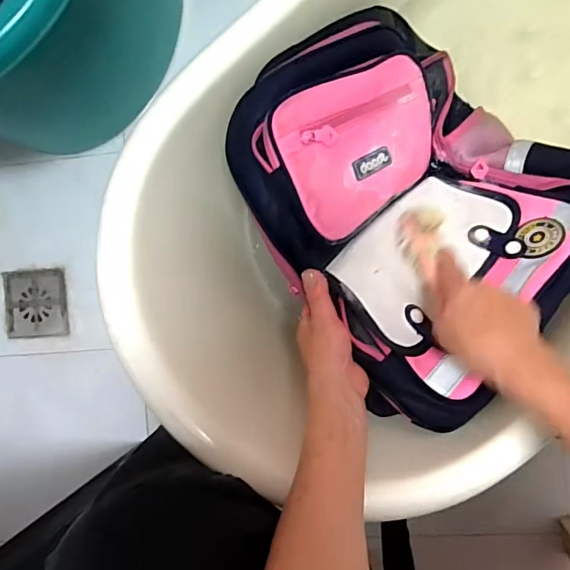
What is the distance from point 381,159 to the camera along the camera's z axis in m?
0.50

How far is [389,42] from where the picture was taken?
49.9 centimetres

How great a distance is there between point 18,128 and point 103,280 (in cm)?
42.1

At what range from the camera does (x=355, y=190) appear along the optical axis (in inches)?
18.79

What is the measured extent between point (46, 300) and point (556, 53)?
797 mm

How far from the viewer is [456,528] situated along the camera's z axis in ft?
2.65

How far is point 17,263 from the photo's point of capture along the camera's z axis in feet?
2.48

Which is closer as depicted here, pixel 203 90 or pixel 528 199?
pixel 203 90

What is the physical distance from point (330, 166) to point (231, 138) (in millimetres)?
98

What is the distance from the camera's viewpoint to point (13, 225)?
0.76 meters

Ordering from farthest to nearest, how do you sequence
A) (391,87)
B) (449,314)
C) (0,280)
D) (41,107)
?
(0,280), (41,107), (391,87), (449,314)

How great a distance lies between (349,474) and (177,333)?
197 mm

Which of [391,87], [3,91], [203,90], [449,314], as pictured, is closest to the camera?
[449,314]

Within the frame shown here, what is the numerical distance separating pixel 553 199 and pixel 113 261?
1.442 ft

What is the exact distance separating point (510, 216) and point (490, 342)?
205 millimetres

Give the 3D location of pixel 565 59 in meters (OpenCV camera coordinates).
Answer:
(0.346, -0.277, 0.597)

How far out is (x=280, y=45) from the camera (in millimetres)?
468

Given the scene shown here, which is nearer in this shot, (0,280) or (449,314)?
(449,314)

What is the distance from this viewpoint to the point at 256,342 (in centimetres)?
50.9

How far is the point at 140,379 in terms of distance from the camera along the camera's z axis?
395 mm

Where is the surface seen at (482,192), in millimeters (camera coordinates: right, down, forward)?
(222, -104, 536)

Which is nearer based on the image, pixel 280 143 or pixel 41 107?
pixel 280 143

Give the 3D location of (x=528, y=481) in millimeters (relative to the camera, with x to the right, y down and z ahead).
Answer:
(408, 331, 781)
